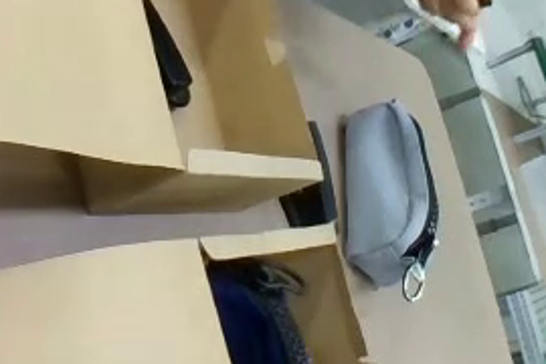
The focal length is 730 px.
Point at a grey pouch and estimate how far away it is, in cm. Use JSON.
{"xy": [393, 209], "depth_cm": 76.1}
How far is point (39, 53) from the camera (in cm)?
32.7
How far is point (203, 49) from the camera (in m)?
0.637
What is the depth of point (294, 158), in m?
0.547
